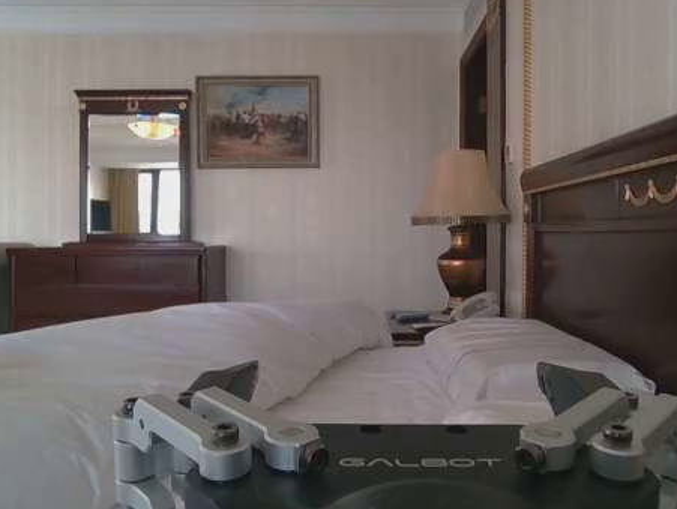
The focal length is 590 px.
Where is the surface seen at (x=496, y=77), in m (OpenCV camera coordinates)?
(0.748, -0.840, 2.726)

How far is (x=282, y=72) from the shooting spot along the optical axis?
3.854m

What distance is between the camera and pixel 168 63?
3.877m

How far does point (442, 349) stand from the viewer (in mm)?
1657

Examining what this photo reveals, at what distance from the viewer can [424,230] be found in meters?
3.852

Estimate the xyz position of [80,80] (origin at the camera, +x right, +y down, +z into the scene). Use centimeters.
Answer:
(-168.5, -114.2, 389.8)

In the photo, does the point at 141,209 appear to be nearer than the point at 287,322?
No

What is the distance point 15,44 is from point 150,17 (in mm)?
899

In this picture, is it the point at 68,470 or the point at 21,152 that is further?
the point at 21,152

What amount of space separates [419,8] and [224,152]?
159.7cm

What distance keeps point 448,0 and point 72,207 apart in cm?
280.6

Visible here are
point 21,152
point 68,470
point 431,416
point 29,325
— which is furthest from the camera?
point 21,152

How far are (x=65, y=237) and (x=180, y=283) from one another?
1.044 meters

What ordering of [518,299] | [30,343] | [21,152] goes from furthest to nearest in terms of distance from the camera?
[21,152] > [518,299] > [30,343]

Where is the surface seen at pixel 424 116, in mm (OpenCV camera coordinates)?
(566, -911, 3833)

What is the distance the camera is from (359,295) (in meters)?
3.884

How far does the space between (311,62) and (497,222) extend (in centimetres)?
182.0

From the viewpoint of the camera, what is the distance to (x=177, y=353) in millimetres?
1116

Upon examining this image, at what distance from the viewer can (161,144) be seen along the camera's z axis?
3866 mm

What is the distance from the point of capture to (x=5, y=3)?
3852mm

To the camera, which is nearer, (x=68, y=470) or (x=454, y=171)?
(x=68, y=470)

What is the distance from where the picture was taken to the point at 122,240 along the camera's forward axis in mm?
3893

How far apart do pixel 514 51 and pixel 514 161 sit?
0.469 metres
